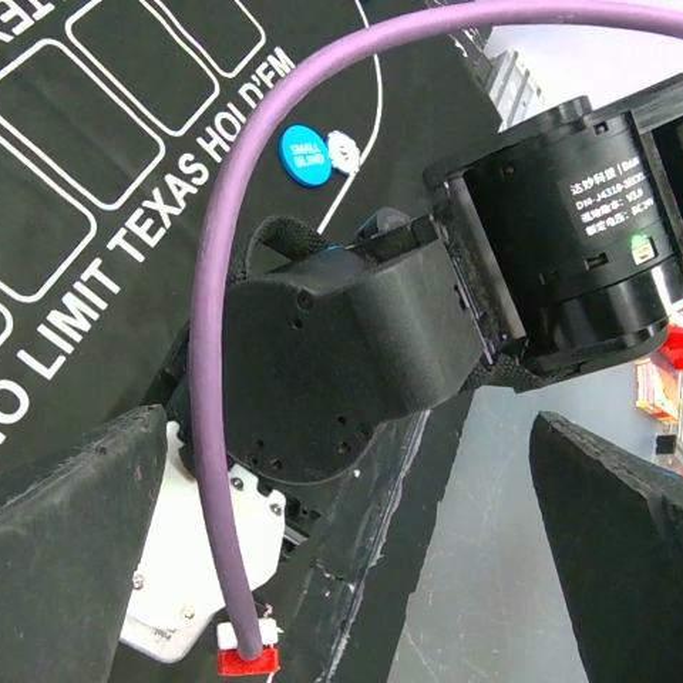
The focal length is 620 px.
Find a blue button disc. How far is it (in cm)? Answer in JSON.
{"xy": [300, 148], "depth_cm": 49.3}
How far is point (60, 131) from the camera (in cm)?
36.3
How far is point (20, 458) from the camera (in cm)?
31.5
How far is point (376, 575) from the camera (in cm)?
46.6
